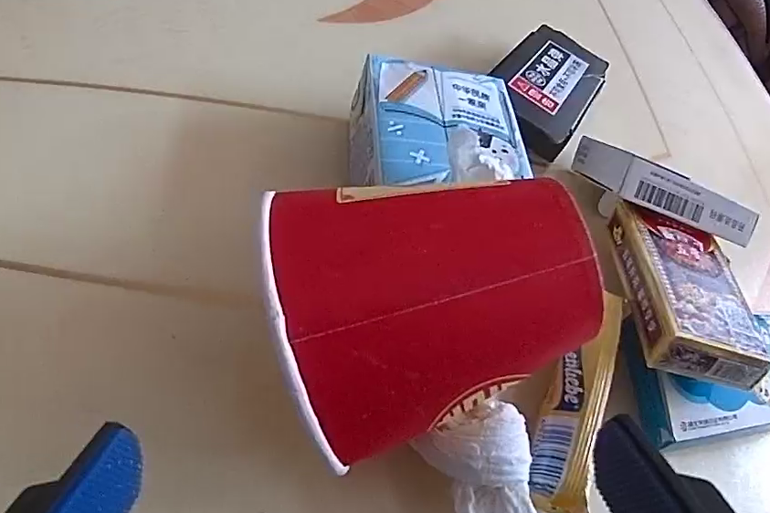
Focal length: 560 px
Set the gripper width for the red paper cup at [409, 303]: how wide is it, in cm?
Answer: approx. 8.6 cm
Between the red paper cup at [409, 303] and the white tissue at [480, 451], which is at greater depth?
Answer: the white tissue
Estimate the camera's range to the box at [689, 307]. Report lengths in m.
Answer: approx. 0.197 m
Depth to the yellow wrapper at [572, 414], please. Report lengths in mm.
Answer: approx. 183 mm
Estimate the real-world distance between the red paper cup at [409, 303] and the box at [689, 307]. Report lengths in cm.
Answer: approx. 13.0 cm
